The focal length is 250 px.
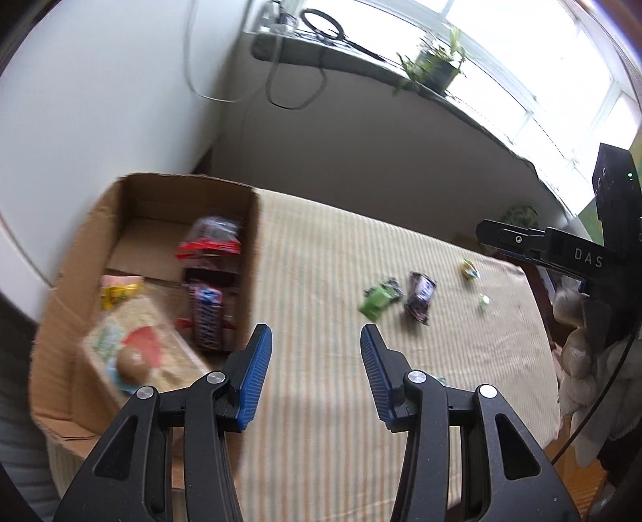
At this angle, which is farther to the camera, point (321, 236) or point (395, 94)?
point (395, 94)

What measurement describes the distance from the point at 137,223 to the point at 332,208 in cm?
26.1

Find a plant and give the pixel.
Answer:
(431,64)

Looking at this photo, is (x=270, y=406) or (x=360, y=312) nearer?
(x=270, y=406)

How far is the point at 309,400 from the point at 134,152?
1.200 ft

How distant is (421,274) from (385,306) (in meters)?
0.08

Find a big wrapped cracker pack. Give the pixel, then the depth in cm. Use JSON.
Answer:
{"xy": [136, 353], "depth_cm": 12.1}

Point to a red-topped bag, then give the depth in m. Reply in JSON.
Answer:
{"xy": [212, 240], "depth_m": 0.196}

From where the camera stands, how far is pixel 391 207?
81.5 cm

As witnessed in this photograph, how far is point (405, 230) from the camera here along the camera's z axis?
0.37 metres

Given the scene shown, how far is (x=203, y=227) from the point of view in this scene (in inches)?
7.97

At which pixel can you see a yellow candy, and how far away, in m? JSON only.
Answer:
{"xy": [118, 290], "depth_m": 0.177}

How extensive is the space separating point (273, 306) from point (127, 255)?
17.0 cm

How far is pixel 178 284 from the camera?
0.21 m

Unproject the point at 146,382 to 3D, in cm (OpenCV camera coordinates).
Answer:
(-10.9, 7.5, 11.9)

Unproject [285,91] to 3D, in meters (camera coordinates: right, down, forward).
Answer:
(-0.076, -0.446, 0.512)

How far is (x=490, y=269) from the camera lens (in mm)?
406

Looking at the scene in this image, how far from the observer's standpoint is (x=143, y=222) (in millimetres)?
235

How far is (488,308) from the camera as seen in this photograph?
34.0cm

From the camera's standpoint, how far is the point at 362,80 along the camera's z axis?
47.9 cm

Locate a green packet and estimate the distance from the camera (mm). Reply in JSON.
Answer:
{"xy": [377, 301], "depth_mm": 267}

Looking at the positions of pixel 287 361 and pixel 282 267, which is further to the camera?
pixel 282 267

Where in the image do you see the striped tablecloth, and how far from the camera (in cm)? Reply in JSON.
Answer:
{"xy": [329, 257], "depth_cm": 29.4}
